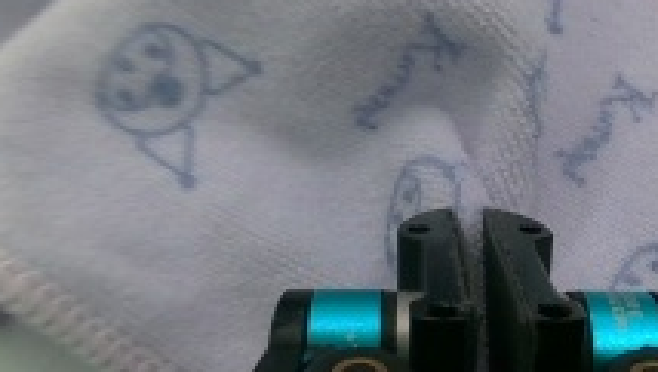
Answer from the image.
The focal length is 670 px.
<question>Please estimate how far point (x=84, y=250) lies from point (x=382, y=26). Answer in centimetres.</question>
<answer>approx. 6 cm</answer>
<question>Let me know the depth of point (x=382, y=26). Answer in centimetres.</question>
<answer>approx. 11 cm</answer>
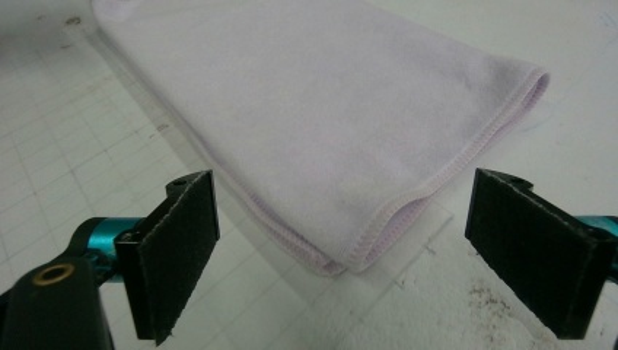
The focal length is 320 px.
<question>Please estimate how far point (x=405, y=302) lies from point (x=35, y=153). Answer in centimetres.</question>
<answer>approx. 26 cm</answer>
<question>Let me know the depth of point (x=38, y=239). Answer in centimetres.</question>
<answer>approx. 18 cm</answer>
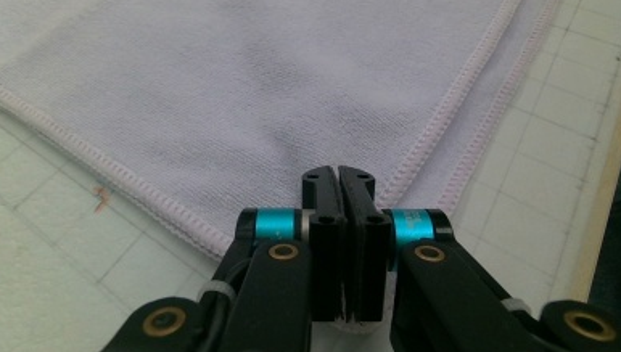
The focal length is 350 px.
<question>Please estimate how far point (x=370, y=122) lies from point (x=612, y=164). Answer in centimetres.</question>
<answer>approx. 9 cm</answer>
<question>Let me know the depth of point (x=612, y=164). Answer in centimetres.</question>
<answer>approx. 13 cm</answer>
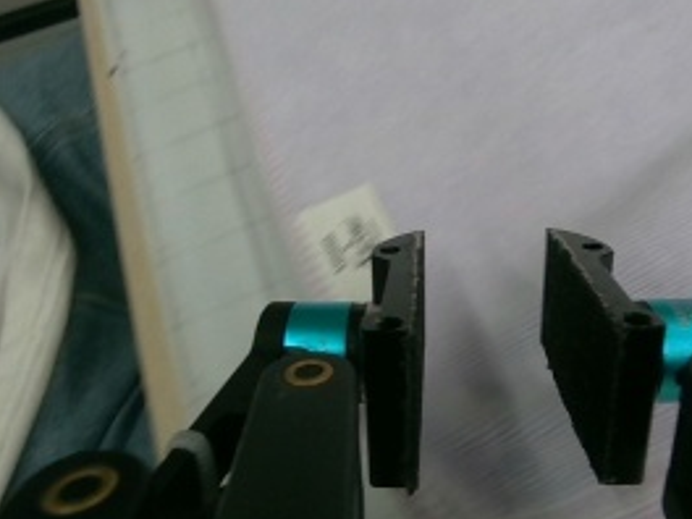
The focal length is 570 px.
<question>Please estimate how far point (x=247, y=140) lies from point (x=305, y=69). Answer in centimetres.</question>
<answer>approx. 3 cm</answer>
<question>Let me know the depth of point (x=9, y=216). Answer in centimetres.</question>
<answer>approx. 27 cm</answer>
